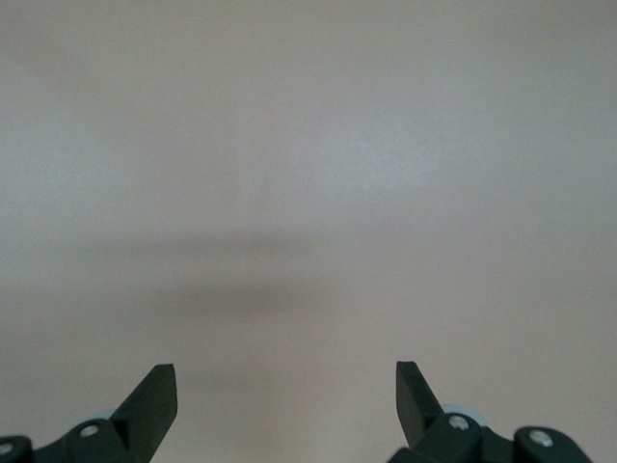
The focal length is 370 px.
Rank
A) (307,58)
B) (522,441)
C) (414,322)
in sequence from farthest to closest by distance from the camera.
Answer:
(414,322) > (307,58) > (522,441)

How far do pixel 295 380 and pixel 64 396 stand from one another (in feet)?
1.299

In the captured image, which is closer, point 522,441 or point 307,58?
point 522,441

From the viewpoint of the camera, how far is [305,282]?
59.8cm

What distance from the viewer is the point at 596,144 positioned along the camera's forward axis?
563mm

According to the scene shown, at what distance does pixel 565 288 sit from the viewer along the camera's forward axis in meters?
0.589

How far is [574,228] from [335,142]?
396 millimetres

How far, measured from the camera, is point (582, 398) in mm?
608

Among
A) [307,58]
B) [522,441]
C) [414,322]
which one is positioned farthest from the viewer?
[414,322]

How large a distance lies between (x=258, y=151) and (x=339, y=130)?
0.129m

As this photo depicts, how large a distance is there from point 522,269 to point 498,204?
0.110 m

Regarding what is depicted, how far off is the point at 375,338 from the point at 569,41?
0.535 meters

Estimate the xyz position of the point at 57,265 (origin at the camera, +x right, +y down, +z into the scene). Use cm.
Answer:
(-41.5, 5.4, 60.5)

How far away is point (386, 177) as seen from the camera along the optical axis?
0.577m

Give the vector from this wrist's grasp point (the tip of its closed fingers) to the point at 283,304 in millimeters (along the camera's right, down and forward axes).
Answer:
(-33, 55, 439)

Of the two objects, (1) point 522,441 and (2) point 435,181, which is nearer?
(1) point 522,441

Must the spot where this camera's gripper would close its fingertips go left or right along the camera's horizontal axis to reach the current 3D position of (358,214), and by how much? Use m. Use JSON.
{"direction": "right", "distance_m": 0.084}

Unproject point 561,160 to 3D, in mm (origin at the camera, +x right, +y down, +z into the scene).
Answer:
(385, -111, 567)

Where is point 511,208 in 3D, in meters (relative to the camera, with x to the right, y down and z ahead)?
(0.312, -0.038, 0.577)

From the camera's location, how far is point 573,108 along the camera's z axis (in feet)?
1.831

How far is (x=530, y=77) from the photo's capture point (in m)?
0.555

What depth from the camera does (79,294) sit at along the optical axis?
23.97 inches

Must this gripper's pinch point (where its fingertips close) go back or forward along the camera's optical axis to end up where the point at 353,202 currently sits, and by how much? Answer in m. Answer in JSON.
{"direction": "forward", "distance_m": 0.419}

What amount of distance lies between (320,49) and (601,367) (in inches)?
26.55

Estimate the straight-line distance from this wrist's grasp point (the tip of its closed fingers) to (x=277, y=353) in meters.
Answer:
0.472

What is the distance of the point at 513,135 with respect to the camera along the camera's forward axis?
565 millimetres
